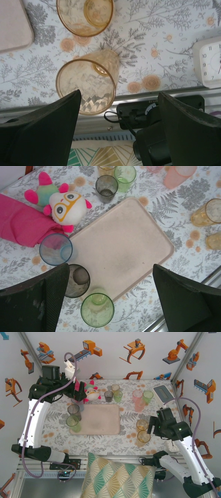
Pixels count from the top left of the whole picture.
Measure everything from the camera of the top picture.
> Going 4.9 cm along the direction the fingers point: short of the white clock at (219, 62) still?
Yep.
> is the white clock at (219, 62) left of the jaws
Nope.
